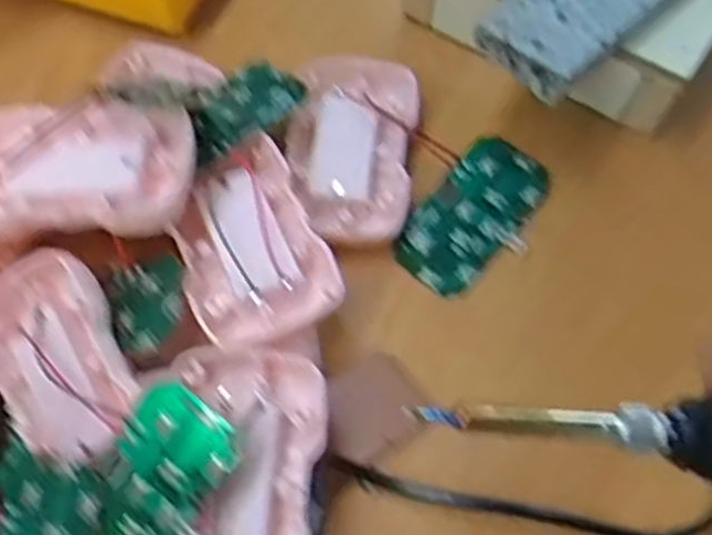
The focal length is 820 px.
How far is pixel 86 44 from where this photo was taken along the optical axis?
1.290 ft

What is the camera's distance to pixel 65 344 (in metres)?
0.290

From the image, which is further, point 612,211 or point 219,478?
point 612,211

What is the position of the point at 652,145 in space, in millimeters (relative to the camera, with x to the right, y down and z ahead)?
(134, -55, 375)

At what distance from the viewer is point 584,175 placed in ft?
1.201

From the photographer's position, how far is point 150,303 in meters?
0.297

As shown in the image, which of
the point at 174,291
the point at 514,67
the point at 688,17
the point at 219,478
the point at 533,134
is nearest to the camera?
the point at 219,478

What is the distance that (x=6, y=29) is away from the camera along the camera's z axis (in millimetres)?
400

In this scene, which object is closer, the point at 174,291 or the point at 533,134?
the point at 174,291

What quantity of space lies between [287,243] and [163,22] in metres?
0.146

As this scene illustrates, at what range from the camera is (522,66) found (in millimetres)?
329

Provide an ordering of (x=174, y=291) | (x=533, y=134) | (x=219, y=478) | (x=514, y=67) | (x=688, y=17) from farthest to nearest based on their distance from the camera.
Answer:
(x=688, y=17), (x=533, y=134), (x=514, y=67), (x=174, y=291), (x=219, y=478)

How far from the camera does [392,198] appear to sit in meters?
0.349

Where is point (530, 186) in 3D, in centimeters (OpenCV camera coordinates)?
(7.5, -3.5, 35.8)

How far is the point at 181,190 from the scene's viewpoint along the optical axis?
312 mm

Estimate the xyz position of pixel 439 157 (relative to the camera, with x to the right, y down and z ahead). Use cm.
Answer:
(3.6, -4.8, 35.8)

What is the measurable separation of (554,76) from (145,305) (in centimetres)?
18.0

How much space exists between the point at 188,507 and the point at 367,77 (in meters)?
0.207

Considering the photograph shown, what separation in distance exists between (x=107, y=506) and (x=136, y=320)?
6.6 cm

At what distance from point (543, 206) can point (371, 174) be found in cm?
7.5

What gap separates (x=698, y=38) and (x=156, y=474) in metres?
0.346

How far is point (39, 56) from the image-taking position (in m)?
0.394

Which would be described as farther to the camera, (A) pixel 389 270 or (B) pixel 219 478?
(A) pixel 389 270
